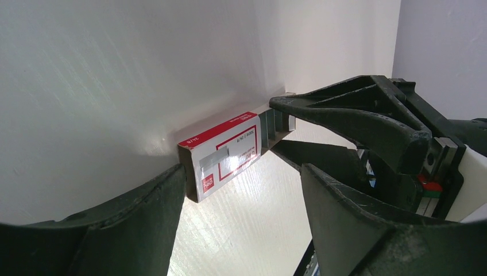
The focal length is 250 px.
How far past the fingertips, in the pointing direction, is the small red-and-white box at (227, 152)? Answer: 1.7 cm
